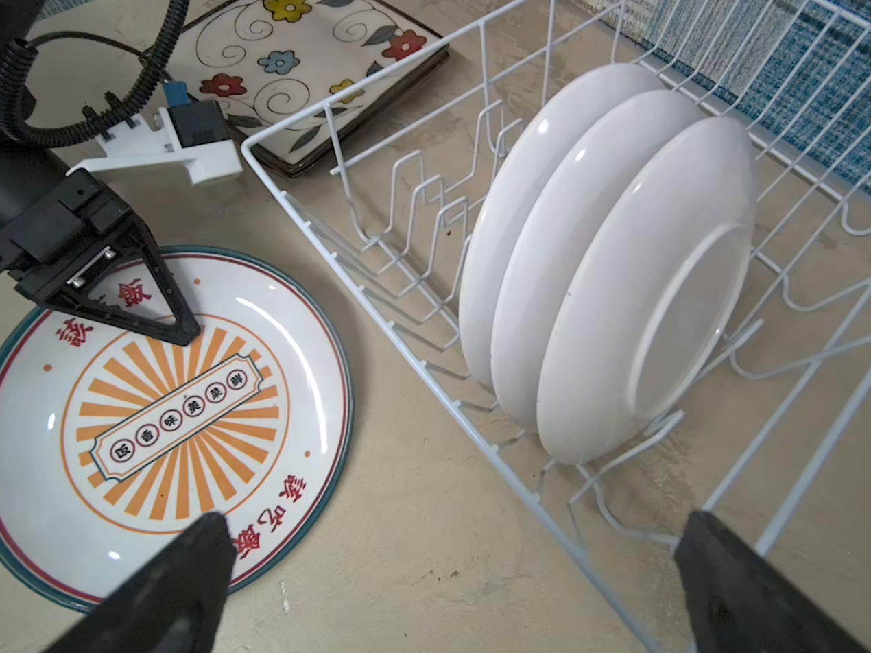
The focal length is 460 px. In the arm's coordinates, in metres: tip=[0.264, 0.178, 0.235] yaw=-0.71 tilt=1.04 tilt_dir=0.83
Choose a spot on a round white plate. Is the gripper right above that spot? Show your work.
Round white plate: at (127, 433)
Going straight down, the gripper lands at: (434, 579)
Gap right in the image ≈ -0.197 m
Gap up in the image ≈ 0.076 m
Image right, in the arm's axes = (cos(yaw), sin(yaw)) = (cos(-0.71), sin(-0.71)) = (0.758, -0.652)
Image up, in the arm's axes = (-sin(yaw), cos(yaw)) = (0.652, 0.758)
Move = gap right · image right + gap up · image up = -0.197 · (0.758, -0.652) + 0.076 · (0.652, 0.758) = (-0.100, 0.186) m
Target = tip + move = (0.264, 0.178) + (-0.100, 0.186) = (0.164, 0.364) m
Length of the move = √((-0.100)² + 0.186²) = 0.211 m
Lined up (within 0.02 m)? 0.211 ≥ 0.02, so no
